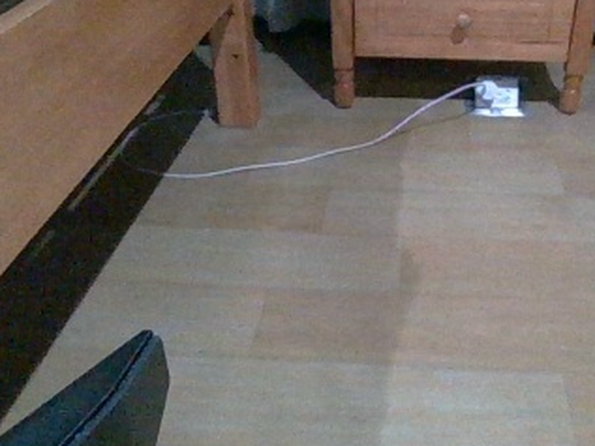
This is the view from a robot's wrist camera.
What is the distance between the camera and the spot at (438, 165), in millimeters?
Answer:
1174
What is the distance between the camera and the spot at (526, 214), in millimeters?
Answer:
1039
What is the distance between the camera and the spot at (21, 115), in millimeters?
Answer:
603
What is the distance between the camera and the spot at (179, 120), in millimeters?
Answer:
1388
